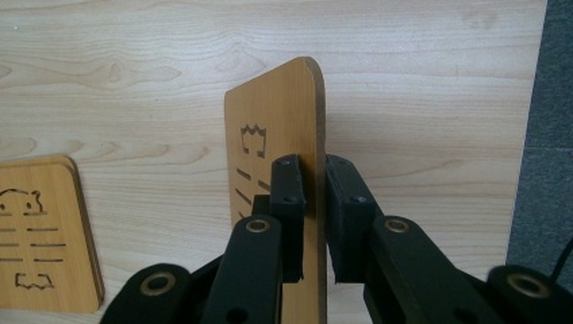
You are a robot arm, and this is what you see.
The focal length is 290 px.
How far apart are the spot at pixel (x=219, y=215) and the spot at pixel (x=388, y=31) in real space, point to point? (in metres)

0.179

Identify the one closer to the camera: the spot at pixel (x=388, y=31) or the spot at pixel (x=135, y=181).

spot at pixel (x=388, y=31)

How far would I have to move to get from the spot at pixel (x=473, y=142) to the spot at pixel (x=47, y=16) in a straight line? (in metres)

0.338

